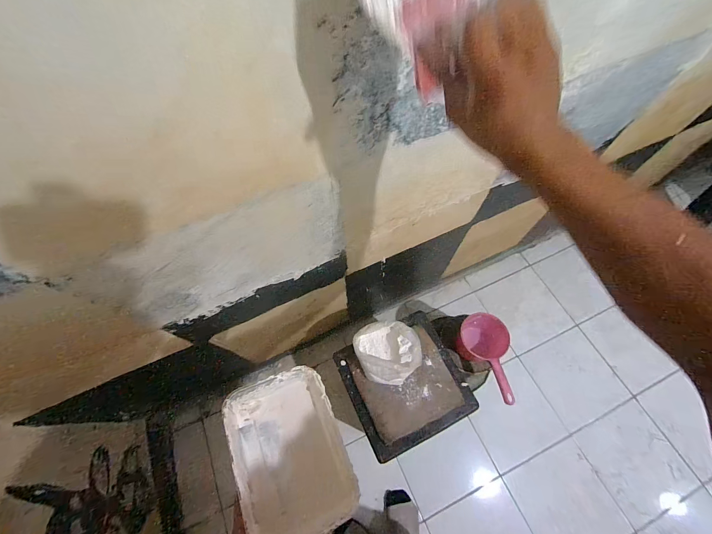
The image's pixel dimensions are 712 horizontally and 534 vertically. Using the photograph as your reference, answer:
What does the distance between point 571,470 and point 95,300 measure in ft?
4.852

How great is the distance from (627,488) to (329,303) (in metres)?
1.110

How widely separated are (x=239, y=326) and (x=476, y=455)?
36.62 inches

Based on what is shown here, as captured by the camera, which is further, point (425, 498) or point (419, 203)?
point (425, 498)

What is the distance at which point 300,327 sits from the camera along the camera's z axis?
3.222 ft

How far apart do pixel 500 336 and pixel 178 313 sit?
0.825 m

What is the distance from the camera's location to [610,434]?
1.029m

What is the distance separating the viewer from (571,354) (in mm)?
1165

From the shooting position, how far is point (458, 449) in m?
1.078

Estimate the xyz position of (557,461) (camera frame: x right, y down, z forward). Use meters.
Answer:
(0.738, 0.718, 1.120)

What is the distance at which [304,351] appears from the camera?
118.4cm

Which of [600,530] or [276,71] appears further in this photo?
[600,530]

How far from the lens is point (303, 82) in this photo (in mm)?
307

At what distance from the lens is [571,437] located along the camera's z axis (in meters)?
1.093

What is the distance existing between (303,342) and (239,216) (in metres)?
0.767

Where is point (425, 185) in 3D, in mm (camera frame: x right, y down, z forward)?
(135, -159, 589)

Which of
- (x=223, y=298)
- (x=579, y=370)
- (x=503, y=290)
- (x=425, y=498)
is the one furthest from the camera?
(x=503, y=290)

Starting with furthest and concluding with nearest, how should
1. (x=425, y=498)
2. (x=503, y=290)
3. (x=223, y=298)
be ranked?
(x=503, y=290) → (x=425, y=498) → (x=223, y=298)

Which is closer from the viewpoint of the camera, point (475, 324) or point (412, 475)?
point (475, 324)

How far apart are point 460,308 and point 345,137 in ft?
3.483

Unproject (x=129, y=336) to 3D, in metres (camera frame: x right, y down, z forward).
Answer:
(-0.407, 0.126, 0.542)

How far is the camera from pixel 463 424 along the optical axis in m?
1.104

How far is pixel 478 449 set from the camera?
1.075 metres
